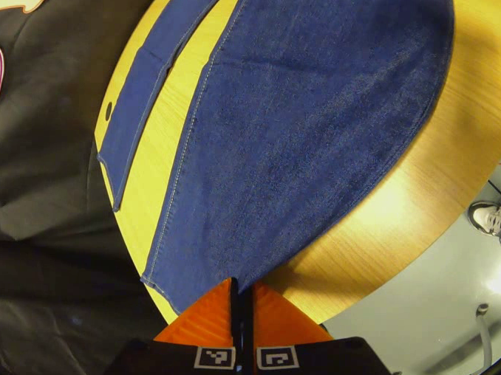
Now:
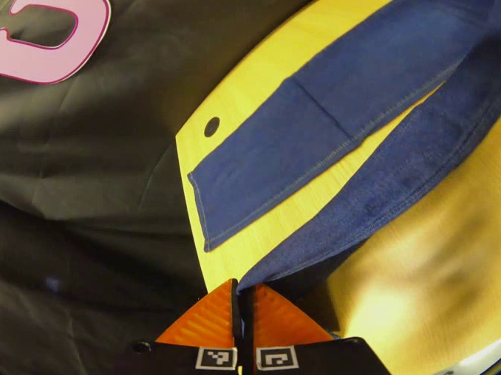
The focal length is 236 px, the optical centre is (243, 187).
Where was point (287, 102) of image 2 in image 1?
[139, 65]
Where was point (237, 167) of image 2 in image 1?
[118, 133]
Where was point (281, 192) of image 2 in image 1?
[138, 135]
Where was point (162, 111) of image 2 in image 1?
[74, 115]
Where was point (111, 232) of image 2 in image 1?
[72, 237]
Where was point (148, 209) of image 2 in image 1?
[95, 205]
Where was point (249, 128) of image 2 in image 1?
[122, 99]
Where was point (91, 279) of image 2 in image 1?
[63, 281]
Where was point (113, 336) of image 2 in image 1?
[94, 329]
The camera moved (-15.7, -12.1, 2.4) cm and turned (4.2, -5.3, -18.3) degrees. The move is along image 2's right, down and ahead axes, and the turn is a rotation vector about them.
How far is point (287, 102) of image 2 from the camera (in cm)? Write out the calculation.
Match in image 1: (139, 65)
Lens distortion: too large to triangulate
Depth by eye ≈ 38.9 cm
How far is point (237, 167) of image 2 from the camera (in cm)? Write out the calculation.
Match in image 1: (118, 133)
Lens distortion: too large to triangulate
Depth by eye ≈ 43.3 cm
